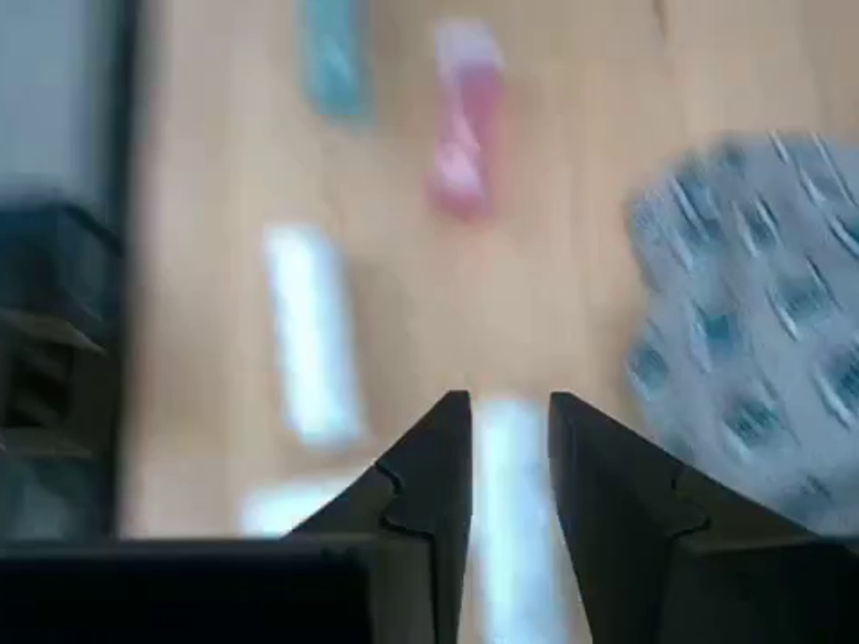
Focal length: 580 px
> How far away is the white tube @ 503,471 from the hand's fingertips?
~0.099 m
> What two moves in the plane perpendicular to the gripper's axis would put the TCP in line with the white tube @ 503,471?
0.004 m to the right, then 0.065 m down
